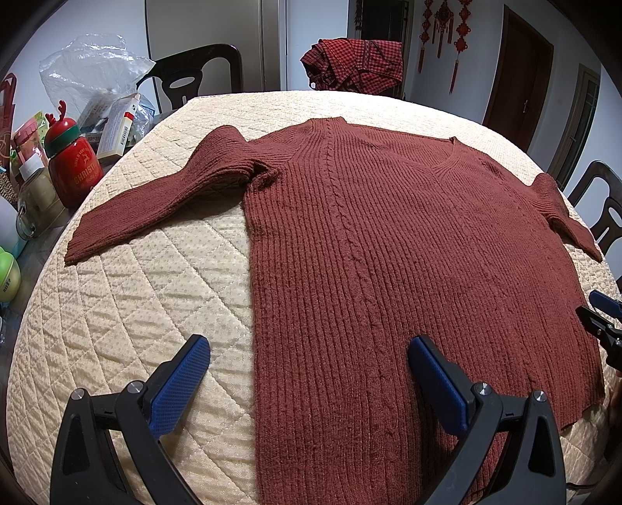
<question>Tell me if point x=463, y=96 is farther away than the cream quilted table cover seen at x=136, y=311. (yes/no)</question>
<answer>Yes.</answer>
<question>What's the spatial distance between the sweater seen at x=389, y=253 and the cream quilted table cover seen at x=136, y=311?</question>
<answer>Approx. 0.181 metres.</answer>
<question>Which one is closer up, point x=229, y=142 or the sweater seen at x=389, y=253?</question>
<answer>The sweater seen at x=389, y=253.</answer>
<question>Estimate depth: point x=465, y=241.</question>
<answer>Approx. 0.175 metres.</answer>
